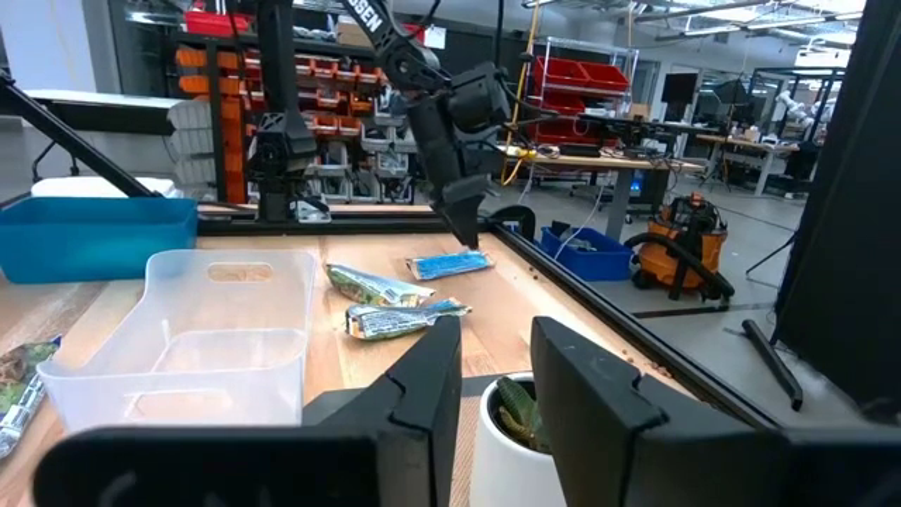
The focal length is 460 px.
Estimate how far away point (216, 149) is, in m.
2.48
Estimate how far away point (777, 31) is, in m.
4.96
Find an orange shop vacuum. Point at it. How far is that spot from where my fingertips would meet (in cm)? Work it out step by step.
Where the fingertips would meet: at (497, 334), depth ≈ 10.9 cm
Orange shop vacuum: at (683, 240), depth ≈ 263.0 cm
Ahead = object depth - fingertip depth = 263.0 - 10.9 = 252.1 cm
Right of the fingertips ≈ 132.3 cm
Down from the fingertips ≈ -11.2 cm
Distance = √(ahead² + right² + down²) = √(252.1² + 132.3² + (-11.2)²) = 284.9 cm
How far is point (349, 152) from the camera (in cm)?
236.9
